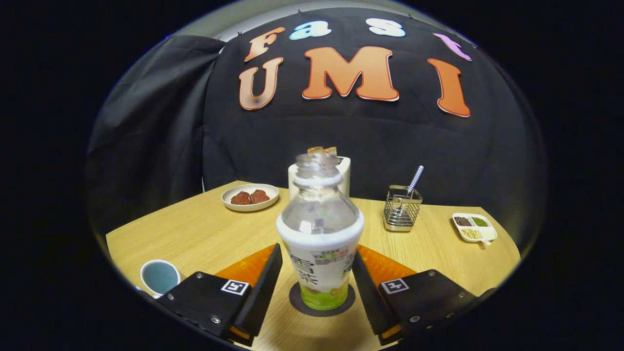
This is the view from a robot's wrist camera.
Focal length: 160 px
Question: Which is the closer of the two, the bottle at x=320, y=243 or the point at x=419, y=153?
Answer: the bottle at x=320, y=243

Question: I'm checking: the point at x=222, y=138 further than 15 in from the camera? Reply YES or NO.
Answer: YES

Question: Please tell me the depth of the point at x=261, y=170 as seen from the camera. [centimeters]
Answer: 66.6 cm

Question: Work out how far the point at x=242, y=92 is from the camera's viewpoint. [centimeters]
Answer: 58.5 cm

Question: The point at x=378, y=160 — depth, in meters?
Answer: 0.459 m

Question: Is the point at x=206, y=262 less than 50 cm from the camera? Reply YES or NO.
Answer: YES

